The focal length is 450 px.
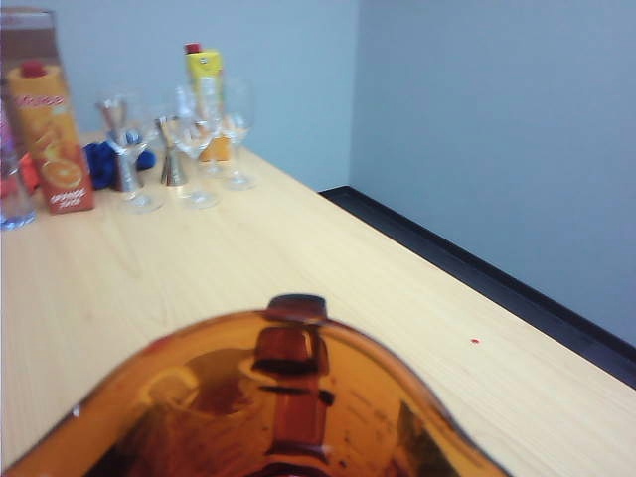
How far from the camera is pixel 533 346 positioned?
536 millimetres

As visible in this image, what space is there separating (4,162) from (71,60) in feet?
3.729

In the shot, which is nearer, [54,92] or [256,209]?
[54,92]

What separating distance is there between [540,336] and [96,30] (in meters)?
1.752

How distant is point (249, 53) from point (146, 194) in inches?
53.70

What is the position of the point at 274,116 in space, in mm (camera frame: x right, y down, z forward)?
(-241, -593, 2228)

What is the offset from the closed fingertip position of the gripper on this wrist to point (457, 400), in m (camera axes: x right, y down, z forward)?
(0.145, 0.129, 0.365)

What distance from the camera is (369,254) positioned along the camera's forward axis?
2.307ft

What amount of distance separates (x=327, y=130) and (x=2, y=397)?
2.186m

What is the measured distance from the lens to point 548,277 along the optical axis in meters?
1.775

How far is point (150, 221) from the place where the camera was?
0.770 meters

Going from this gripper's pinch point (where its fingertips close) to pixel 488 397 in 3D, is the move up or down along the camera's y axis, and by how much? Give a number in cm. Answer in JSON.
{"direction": "down", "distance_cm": 12.8}

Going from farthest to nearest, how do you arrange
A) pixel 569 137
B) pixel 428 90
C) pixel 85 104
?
1. pixel 428 90
2. pixel 85 104
3. pixel 569 137

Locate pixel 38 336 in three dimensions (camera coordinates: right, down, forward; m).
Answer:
(-0.326, 0.113, 0.518)

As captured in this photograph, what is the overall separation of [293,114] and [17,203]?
1694mm

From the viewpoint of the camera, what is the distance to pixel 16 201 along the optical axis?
72.5 cm

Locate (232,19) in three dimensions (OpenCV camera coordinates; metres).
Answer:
(-0.384, -0.913, 1.904)

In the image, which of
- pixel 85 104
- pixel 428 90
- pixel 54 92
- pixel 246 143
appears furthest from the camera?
pixel 246 143

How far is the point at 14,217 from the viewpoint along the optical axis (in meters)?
0.731

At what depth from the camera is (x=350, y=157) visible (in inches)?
104.76

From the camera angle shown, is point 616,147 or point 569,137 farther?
point 569,137

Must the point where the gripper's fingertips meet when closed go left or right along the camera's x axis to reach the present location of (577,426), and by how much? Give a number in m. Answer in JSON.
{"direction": "right", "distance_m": 0.254}

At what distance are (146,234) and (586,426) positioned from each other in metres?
0.643

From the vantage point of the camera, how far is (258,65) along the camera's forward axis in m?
2.062

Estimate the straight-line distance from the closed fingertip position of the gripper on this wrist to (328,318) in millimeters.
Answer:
474

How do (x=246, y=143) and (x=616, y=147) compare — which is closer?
(x=616, y=147)

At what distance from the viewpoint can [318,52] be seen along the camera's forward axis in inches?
87.42
